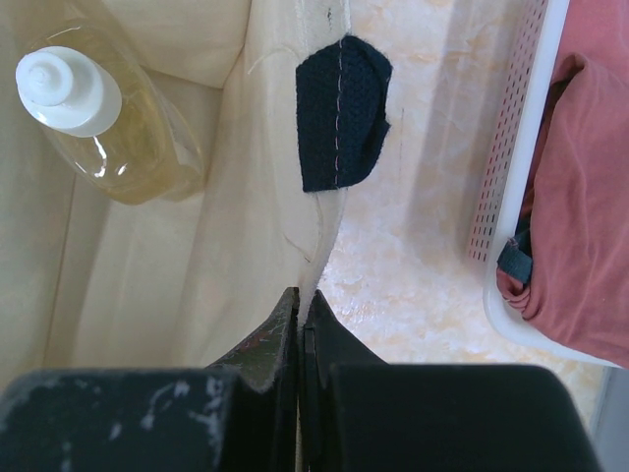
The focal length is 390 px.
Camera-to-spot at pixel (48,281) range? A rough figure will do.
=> About 12 inches.
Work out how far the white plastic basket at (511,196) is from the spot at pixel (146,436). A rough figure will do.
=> About 11 inches.
